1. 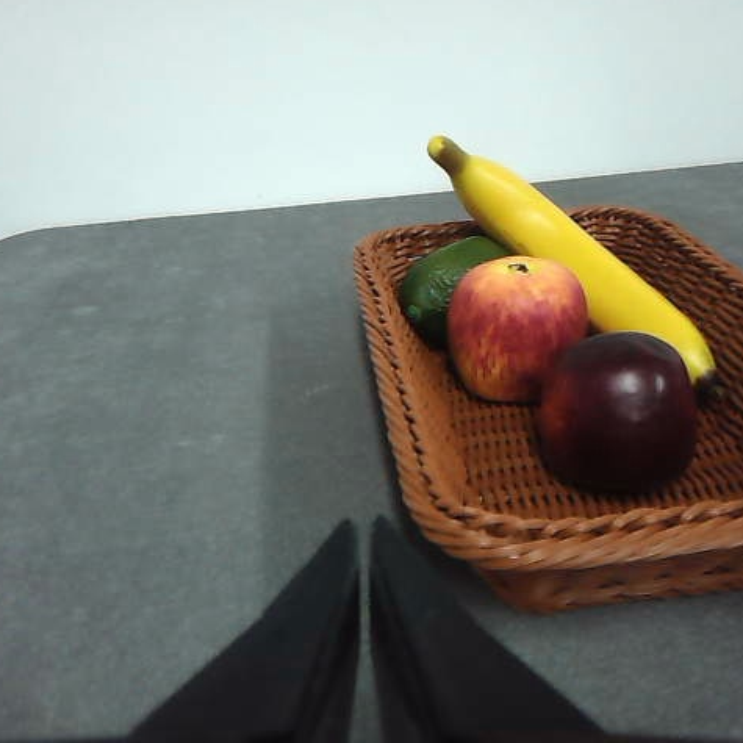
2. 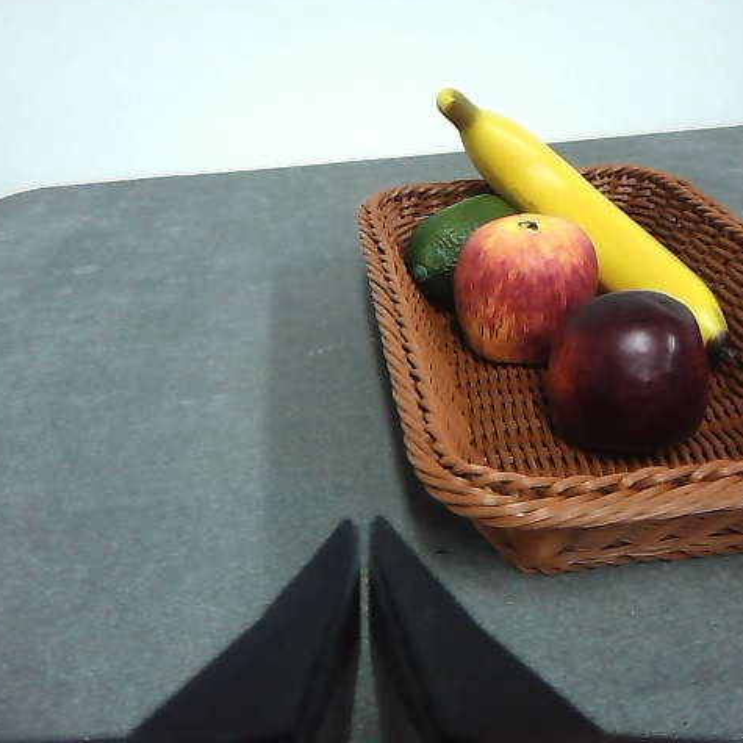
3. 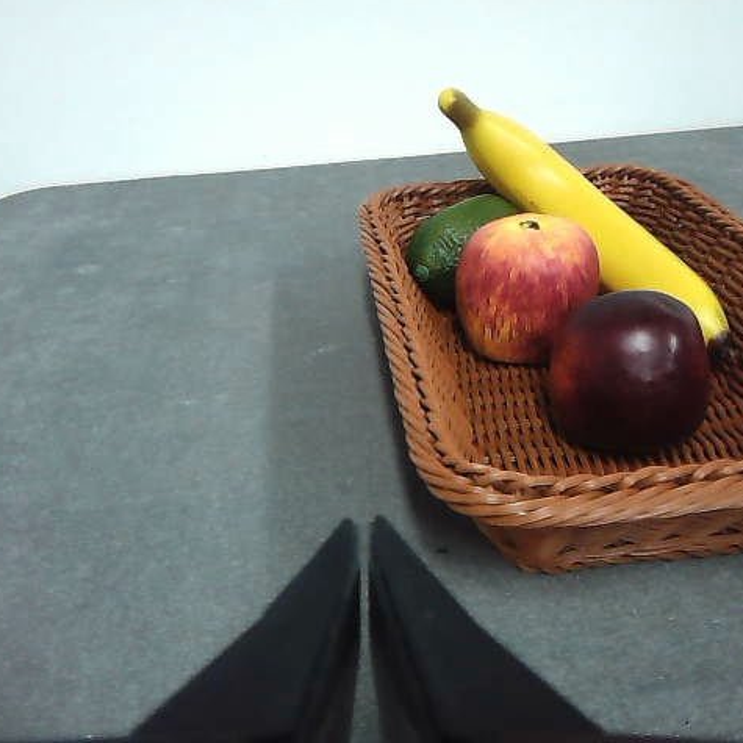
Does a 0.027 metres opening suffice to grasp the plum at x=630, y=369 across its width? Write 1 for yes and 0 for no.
0
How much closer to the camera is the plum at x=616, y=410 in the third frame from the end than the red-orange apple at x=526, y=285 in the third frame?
0.055 metres
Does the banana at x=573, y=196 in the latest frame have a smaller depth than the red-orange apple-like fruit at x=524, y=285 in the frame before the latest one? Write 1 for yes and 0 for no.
0
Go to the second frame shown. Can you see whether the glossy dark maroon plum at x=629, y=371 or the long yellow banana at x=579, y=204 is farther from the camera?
the long yellow banana
